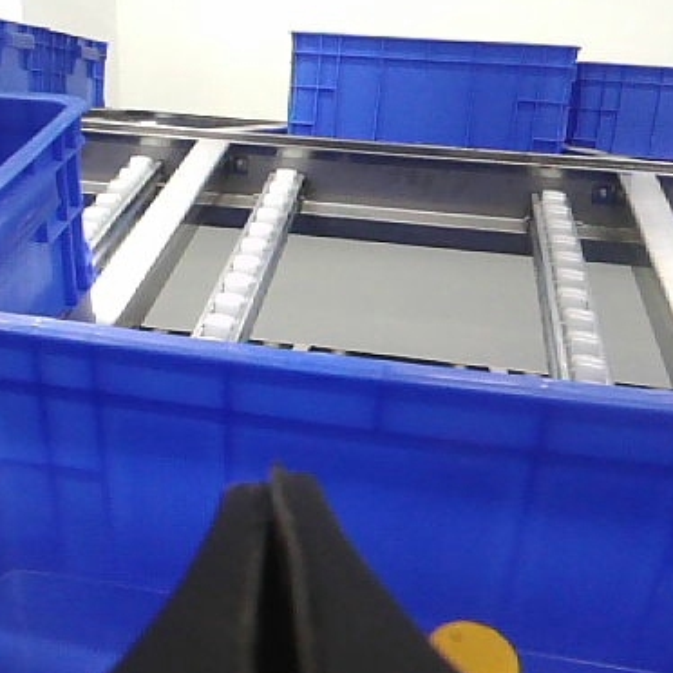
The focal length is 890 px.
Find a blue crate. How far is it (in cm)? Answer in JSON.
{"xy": [453, 93], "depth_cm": 139.0}
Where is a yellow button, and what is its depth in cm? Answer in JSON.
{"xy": [473, 648], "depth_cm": 36.4}
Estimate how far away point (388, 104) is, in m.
1.405
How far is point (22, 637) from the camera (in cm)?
45.9
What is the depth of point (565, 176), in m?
1.017
